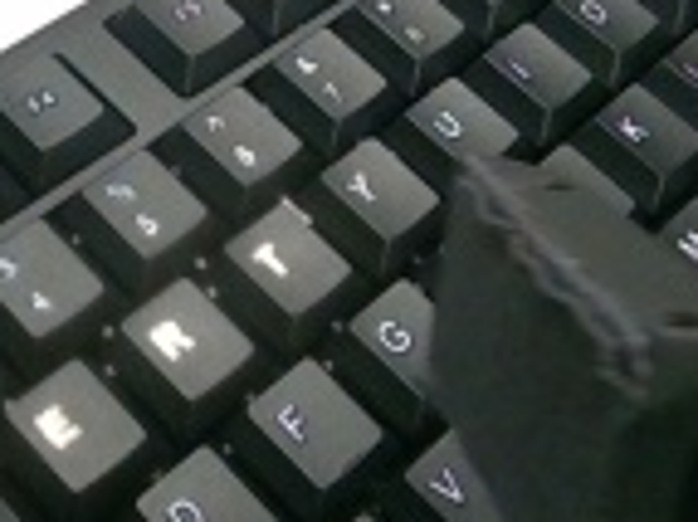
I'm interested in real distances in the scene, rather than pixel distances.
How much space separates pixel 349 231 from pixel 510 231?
0.057 m

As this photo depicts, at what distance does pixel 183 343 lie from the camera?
5.31 inches

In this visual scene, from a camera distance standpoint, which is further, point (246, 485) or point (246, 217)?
point (246, 217)

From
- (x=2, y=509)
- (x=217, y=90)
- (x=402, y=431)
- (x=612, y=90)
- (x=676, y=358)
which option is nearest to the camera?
(x=676, y=358)

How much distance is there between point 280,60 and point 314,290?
0.040 metres

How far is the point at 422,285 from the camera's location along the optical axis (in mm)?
153

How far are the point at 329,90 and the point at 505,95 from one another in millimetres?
29

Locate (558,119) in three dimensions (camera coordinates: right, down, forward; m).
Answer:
(0.031, -0.021, 0.174)

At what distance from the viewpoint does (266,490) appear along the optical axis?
132 millimetres

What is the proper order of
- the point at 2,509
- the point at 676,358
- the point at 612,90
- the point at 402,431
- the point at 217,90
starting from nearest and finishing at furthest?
the point at 676,358
the point at 2,509
the point at 402,431
the point at 217,90
the point at 612,90

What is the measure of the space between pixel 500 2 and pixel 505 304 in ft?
0.315

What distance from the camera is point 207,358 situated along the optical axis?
13.5cm

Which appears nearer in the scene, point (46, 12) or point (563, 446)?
point (563, 446)

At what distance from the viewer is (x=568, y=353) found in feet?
0.288

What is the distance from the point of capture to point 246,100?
6.22 inches

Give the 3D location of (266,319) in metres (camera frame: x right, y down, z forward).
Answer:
(-0.011, 0.008, 0.142)

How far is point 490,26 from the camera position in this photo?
0.595 ft

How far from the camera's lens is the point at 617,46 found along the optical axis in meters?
0.183

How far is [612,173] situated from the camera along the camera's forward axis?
17.4cm

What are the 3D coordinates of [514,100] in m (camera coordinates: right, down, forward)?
(0.024, -0.024, 0.174)

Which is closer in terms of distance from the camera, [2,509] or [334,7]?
[2,509]

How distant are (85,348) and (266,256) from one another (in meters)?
0.028
